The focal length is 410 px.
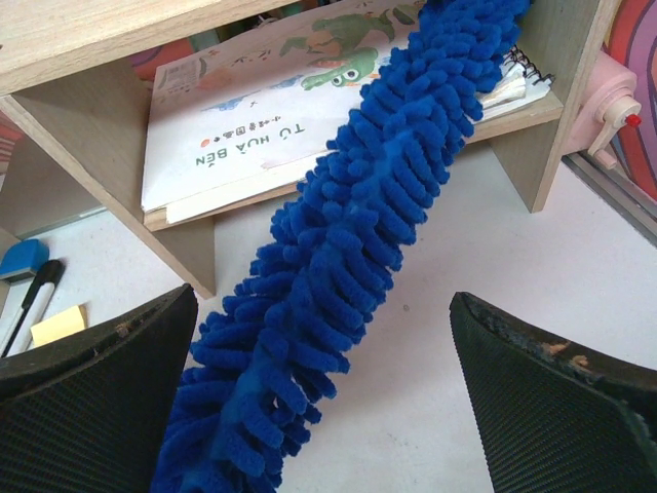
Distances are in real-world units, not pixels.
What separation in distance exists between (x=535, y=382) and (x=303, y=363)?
0.093 meters

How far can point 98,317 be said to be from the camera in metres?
0.417

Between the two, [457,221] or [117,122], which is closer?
[117,122]

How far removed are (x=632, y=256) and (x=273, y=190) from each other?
0.990 feet

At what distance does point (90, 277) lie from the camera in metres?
0.448

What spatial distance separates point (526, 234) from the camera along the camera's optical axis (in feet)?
1.205

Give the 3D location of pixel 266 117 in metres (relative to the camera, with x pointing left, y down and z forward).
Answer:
(0.047, -0.102, 0.309)

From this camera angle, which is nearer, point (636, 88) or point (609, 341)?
point (609, 341)

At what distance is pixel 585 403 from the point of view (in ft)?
0.240

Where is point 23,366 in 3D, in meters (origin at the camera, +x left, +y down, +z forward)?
(0.056, 0.021, 0.074)

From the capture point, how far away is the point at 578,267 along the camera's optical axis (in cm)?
34.1

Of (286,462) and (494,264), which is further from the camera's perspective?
(494,264)

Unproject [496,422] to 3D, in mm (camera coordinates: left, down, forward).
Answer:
(-46, 47, 111)

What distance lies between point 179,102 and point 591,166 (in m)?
0.405

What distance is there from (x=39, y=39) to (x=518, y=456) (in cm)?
27.2

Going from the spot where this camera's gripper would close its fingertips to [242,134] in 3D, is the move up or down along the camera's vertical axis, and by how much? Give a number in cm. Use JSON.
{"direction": "up", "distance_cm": 10.6}

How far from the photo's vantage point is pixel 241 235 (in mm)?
435

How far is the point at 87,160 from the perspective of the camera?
9.96 inches

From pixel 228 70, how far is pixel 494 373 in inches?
13.43

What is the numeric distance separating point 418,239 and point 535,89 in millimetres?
160

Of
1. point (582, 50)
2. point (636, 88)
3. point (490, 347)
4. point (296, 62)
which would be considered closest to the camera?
point (490, 347)

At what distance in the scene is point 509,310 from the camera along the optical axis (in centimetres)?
33.4

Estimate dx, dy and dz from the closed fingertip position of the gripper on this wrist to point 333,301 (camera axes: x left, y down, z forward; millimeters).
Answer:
(-4, 4, 24)

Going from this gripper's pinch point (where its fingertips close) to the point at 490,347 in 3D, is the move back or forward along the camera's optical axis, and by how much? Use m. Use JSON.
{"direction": "back", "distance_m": 0.034}

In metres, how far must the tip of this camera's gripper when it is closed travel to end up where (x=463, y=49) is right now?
0.175

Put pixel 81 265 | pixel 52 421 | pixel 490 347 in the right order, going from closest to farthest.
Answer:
pixel 52 421, pixel 490 347, pixel 81 265

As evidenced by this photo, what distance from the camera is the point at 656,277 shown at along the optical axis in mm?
324
